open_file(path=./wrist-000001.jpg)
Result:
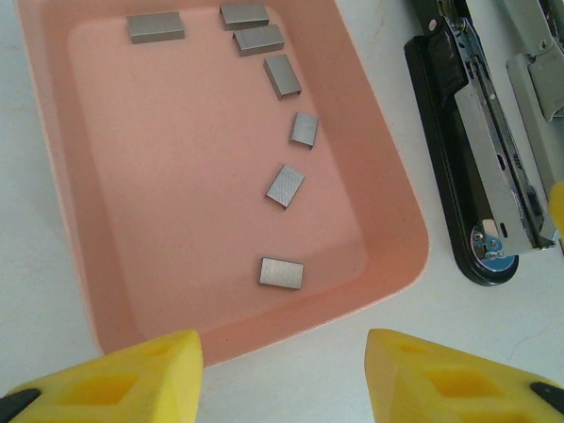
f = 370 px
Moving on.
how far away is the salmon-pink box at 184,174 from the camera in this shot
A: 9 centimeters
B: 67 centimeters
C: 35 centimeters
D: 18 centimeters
D

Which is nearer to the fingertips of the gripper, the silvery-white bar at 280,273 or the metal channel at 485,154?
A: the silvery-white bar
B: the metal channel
A

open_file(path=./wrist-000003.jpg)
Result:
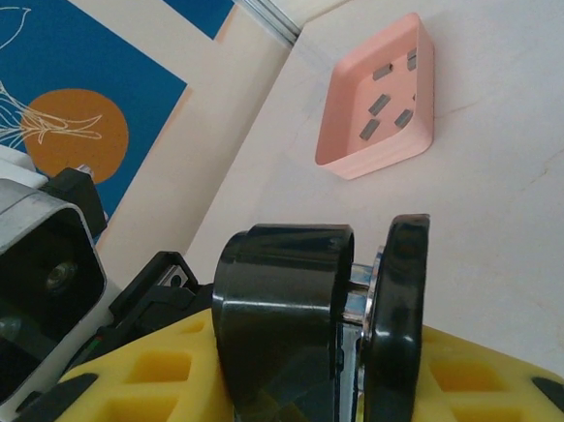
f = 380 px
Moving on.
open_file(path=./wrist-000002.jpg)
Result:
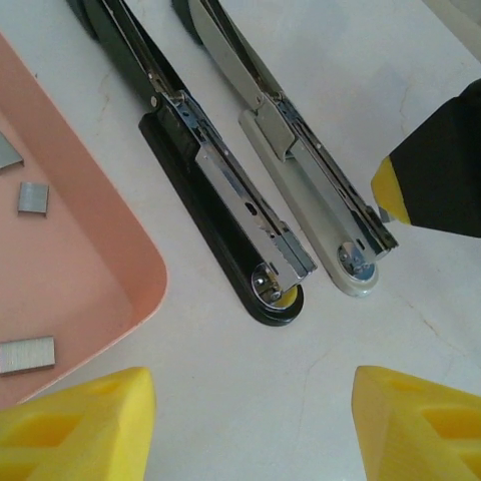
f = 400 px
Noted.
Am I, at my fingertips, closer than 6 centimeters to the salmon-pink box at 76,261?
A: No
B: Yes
A

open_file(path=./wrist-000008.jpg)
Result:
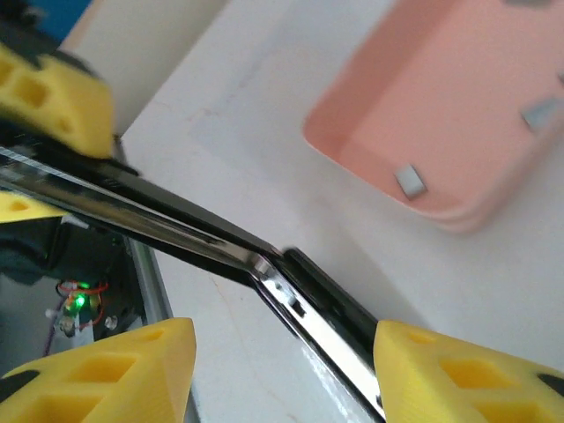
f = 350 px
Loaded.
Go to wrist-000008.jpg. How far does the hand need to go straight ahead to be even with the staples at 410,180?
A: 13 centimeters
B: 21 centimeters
A

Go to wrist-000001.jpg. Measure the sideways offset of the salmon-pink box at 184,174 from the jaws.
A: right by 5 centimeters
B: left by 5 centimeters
B

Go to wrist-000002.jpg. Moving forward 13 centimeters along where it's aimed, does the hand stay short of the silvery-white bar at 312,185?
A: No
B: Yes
B

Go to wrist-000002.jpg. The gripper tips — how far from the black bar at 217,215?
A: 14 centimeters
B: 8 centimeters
A

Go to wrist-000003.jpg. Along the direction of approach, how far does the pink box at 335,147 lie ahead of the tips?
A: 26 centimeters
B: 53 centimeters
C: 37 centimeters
C

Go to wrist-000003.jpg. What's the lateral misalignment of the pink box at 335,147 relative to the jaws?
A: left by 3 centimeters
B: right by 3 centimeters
B

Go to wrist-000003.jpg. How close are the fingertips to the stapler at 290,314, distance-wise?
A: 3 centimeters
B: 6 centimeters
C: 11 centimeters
A

